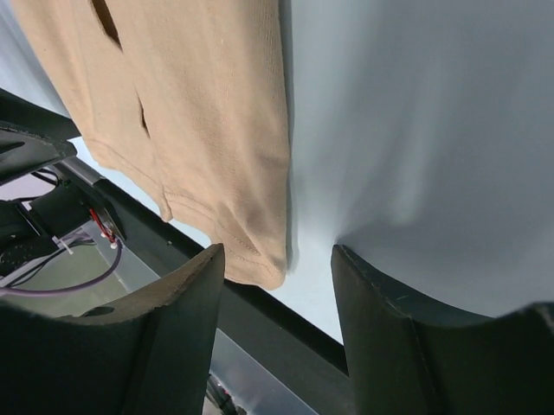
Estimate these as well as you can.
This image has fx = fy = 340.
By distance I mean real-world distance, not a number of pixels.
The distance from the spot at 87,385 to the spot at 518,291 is 12.1 cm.
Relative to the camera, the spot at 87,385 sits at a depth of 5.0 cm.
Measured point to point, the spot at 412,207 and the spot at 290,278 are 11.3 cm apart.
